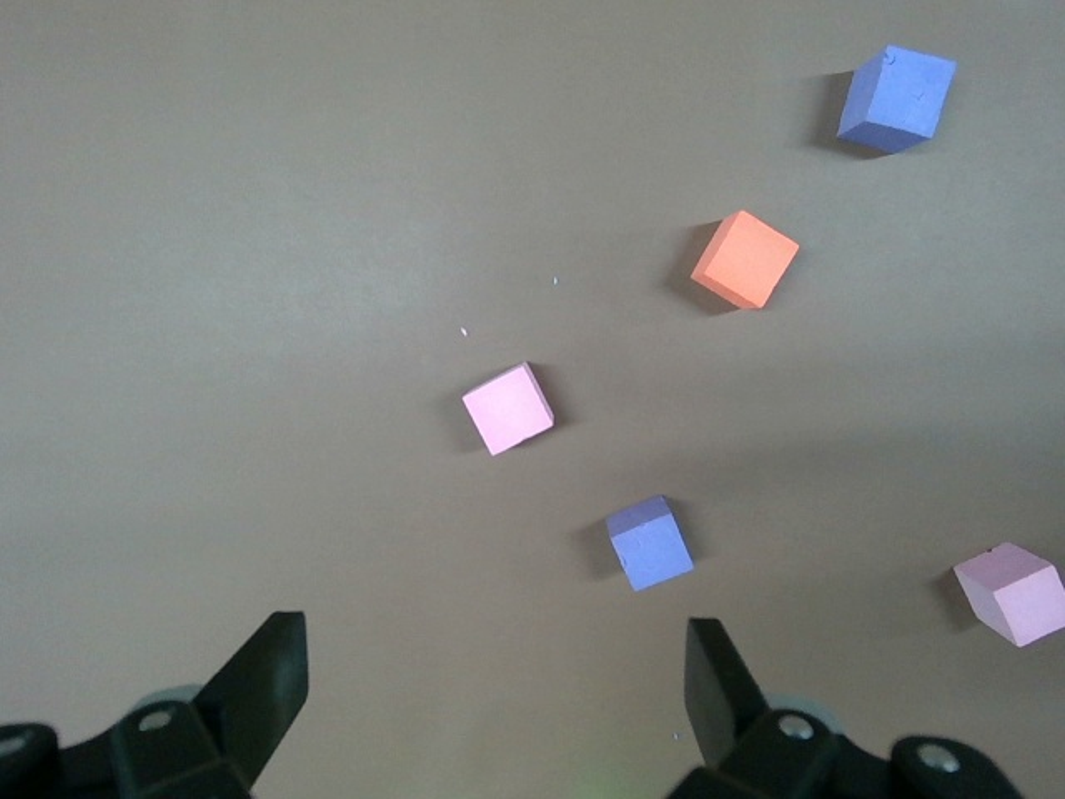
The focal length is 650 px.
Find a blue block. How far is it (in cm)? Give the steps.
Pixel: (896, 95)
Edge pixels: (851, 87), (941, 112)
Span in pixels = √((941 − 851)² + (112 − 87)²) = 93 px
Real span ≈ 7.6 cm
Depth = focal length × real span / span in pixels = 650 × 7.6 / 93 = 53.1 cm
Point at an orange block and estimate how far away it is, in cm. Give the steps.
Pixel: (741, 267)
Edge pixels: (722, 297), (766, 225)
Span in pixels = √((766 − 722)² + (297 − 225)²) = 84 px
Real span ≈ 7.0 cm
Depth = focal length × real span / span in pixels = 650 × 7.0 / 84 = 54.2 cm
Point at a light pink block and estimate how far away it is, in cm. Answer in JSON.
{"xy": [1015, 591], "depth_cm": 59.4}
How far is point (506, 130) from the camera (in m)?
0.600
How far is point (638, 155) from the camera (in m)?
0.602
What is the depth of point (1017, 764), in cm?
68.3
